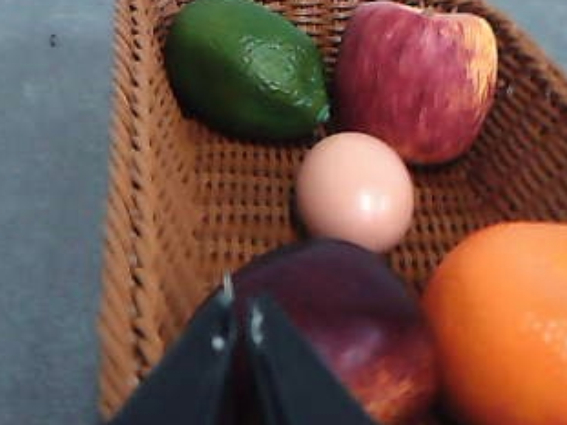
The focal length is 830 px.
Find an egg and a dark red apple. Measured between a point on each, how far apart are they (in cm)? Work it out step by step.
Egg: at (356, 190), depth ≈ 29.4 cm
Dark red apple: at (336, 287), depth ≈ 21.5 cm
Difference across the image ≈ 2.4 cm
Depth difference = 29.4 − 21.5 = 7.9 cm
Distance = √(difference across the image² + depth difference²) = √(2.4² + 7.9²) = 8.3 cm
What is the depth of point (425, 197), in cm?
36.4
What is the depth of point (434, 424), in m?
0.255
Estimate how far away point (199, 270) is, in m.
0.298
